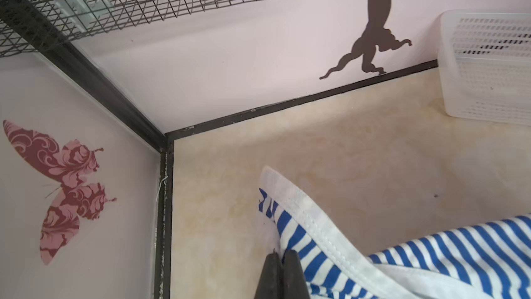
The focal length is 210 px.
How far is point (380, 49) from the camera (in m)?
0.547
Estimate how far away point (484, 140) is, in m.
0.455
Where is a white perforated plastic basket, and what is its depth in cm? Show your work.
Location: (506, 55)
Opposite edges: (507, 13), (507, 122)
Size in the image = 122 − 13 = 109 px
Physical size ≈ 25.0 cm
Distance = focal length × physical size / size in the image = 210 × 25.0 / 109 = 48.2 cm
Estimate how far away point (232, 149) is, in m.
0.521
